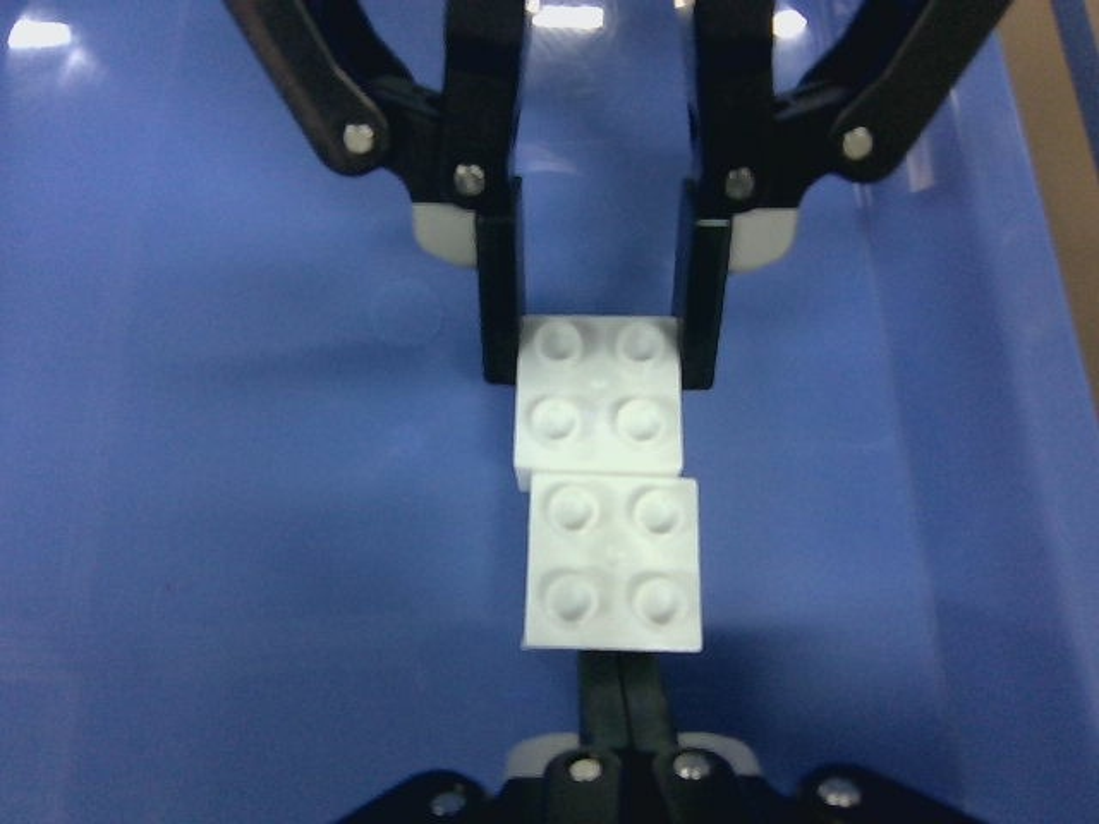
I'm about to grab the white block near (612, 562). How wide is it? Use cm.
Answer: 3.0
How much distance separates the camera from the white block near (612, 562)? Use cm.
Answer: 14.3
